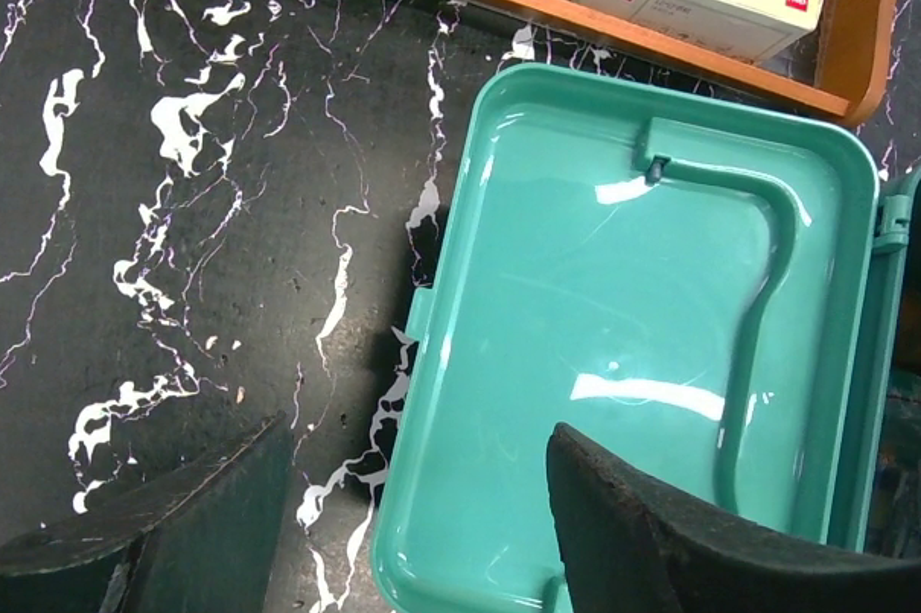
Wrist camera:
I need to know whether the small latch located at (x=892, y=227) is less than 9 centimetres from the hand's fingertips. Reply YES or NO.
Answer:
NO
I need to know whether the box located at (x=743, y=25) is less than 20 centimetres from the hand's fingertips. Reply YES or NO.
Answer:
NO
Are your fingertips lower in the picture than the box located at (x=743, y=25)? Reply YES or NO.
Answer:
YES
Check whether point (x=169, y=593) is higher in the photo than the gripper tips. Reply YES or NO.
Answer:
NO
